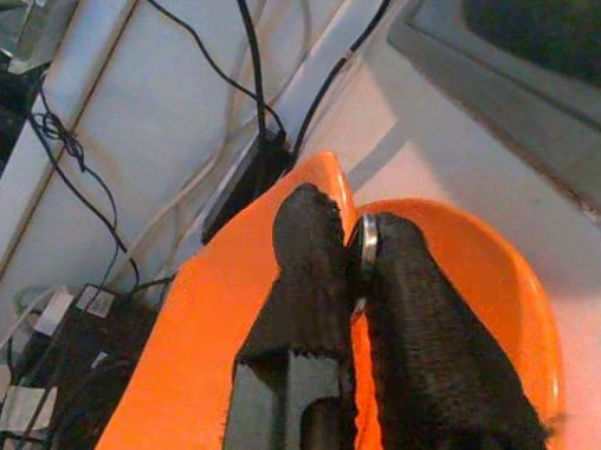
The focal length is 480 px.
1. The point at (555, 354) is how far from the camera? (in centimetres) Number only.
12.0
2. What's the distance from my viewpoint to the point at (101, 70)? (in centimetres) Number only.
45.3
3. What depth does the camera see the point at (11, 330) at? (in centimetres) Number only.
56.9
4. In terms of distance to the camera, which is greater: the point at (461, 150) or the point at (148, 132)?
point at (148, 132)
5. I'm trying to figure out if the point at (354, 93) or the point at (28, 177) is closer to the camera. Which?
point at (354, 93)
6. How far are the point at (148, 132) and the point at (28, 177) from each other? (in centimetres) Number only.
13.1
